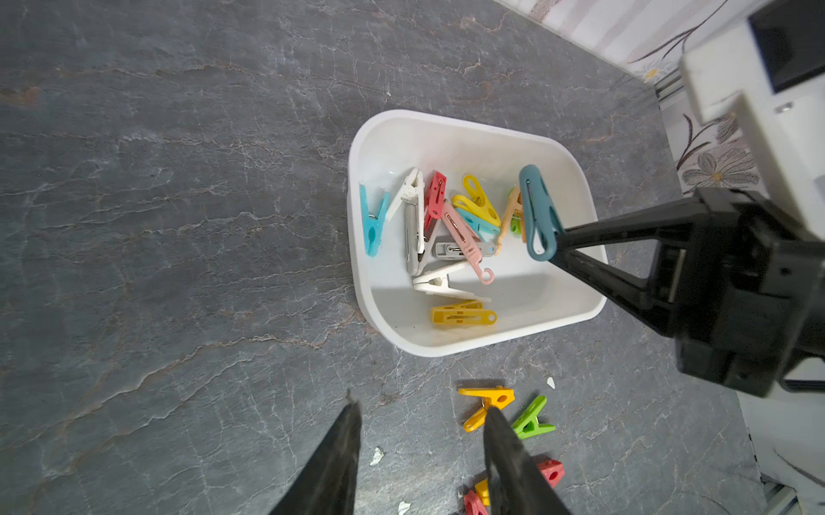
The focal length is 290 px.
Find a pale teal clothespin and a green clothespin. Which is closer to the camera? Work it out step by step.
Pale teal clothespin: at (539, 210), depth ≈ 17.7 cm
Green clothespin: at (528, 428), depth ≈ 26.9 cm
Comparison: 17.7 < 26.9
Answer: pale teal clothespin
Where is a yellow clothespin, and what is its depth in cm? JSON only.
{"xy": [499, 395], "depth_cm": 25.4}
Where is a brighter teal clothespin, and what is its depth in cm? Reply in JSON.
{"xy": [374, 222], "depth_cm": 23.5}
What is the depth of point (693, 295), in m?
0.134
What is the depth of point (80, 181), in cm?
17.2
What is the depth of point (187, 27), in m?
0.217
